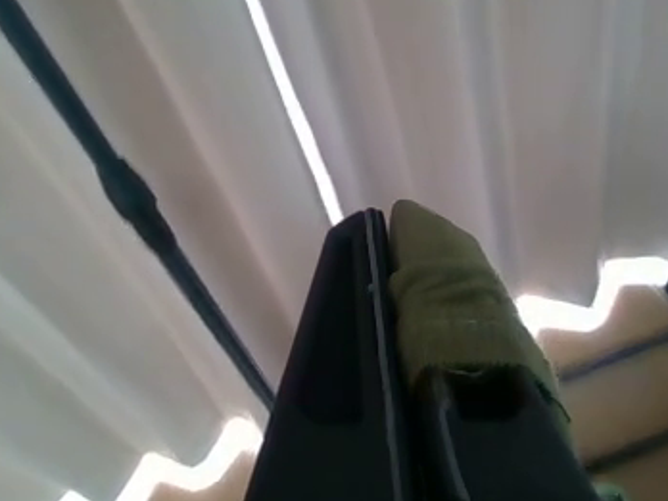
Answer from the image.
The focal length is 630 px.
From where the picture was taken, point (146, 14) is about 21.9 in away.
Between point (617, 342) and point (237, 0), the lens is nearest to point (237, 0).
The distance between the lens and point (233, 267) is 33.0 in.
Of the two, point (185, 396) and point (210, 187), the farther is point (185, 396).
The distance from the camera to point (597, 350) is 44.4 in.
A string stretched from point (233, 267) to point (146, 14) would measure 14.4 in.
